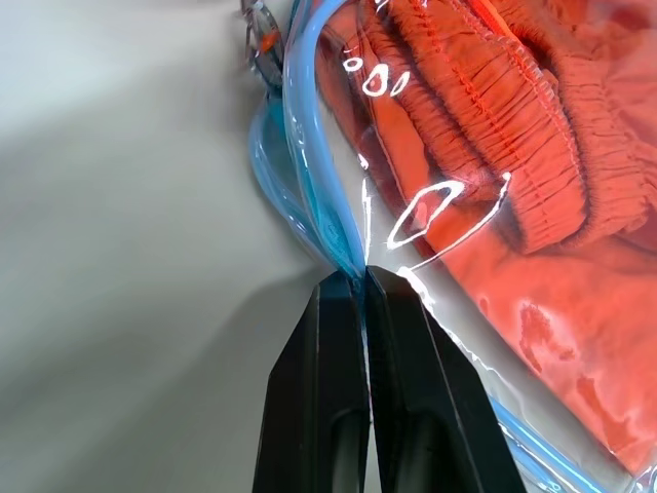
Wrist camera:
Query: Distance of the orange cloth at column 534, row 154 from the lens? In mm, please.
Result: 109 millimetres.
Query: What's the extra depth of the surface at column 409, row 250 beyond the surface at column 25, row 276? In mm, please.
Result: 21 millimetres.
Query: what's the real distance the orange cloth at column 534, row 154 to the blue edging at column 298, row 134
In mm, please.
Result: 66 millimetres.
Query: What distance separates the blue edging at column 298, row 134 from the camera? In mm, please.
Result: 87 millimetres.
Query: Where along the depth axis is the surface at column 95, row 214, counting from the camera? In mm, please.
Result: 95 millimetres.
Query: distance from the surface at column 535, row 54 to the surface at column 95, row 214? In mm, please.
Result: 130 millimetres.
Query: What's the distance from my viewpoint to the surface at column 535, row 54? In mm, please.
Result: 120 millimetres.
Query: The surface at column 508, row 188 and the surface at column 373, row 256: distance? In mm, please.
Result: 43 millimetres.
